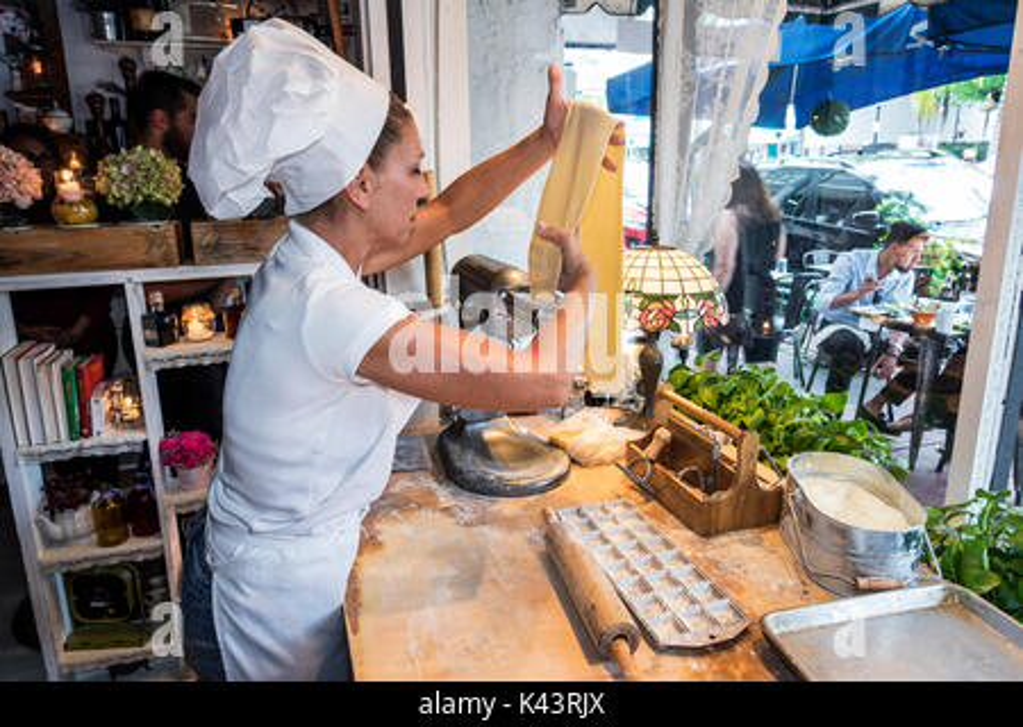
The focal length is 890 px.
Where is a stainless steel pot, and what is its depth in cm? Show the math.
Pixel: (849, 541)
Opposite edges: (789, 475), (917, 580)
Apparent size = sqrt((917 - 789)**2 + (580 - 475)**2) = 166 px
True size ~ 25.6 cm
Depth = focal length * true size / apparent size = 890 * 25.6 / 166 = 137.3 cm
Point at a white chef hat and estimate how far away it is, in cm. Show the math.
Pixel: (283, 123)
Opposite edges: (196, 189), (353, 67)
Apparent size = sqrt((353 - 196)**2 + (189 - 67)**2) = 199 px
True size ~ 28.6 cm
Depth = focal length * true size / apparent size = 890 * 28.6 / 199 = 127.9 cm
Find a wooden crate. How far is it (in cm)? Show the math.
Pixel: (728, 469)
Opposite edges: (655, 414), (774, 523)
Apparent size = sqrt((774 - 655)**2 + (523 - 414)**2) = 161 px
True size ~ 28.9 cm
Depth = focal length * true size / apparent size = 890 * 28.9 / 161 = 159.8 cm
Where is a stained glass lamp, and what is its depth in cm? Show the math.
Pixel: (667, 307)
Opposite edges: (646, 428), (678, 251)
Apparent size = sqrt((678 - 646)**2 + (428 - 251)**2) = 180 px
True size ~ 39.2 cm
Depth = focal length * true size / apparent size = 890 * 39.2 / 180 = 193.8 cm
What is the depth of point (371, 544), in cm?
156.3
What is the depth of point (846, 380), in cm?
253.4
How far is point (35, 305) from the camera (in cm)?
271.7
